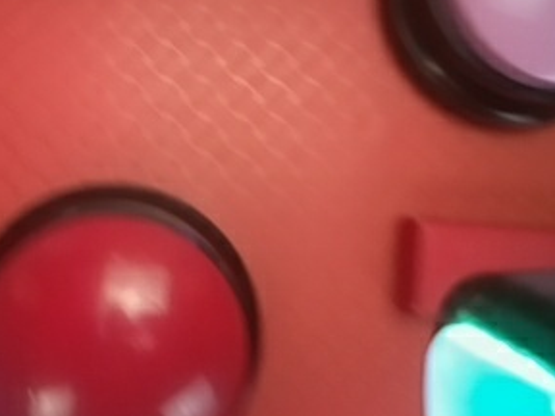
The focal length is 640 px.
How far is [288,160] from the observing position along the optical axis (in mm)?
206

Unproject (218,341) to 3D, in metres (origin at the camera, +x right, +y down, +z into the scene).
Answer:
(-0.015, 0.035, 0.169)

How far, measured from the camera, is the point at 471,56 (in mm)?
187

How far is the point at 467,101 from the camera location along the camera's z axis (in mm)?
204

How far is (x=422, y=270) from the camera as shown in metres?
0.200

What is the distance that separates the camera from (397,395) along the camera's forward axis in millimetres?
212

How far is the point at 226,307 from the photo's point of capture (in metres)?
0.171

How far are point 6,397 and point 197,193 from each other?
80 mm

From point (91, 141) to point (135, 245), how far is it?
4.7 cm

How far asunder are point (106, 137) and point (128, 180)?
1.5 cm

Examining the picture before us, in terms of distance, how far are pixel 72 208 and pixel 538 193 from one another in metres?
0.154

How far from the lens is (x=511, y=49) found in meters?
0.181

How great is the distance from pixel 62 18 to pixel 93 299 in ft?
0.301

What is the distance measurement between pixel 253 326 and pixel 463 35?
0.102 meters

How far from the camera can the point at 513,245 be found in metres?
0.205

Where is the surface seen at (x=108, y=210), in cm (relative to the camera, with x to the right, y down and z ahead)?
(-4.6, 0.1, 17.1)

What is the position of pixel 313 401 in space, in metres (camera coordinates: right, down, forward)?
(0.011, 0.060, 0.206)

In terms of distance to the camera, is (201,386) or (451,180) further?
(451,180)

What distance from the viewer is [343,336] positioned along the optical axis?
0.684ft

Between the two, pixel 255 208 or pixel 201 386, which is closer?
pixel 201 386
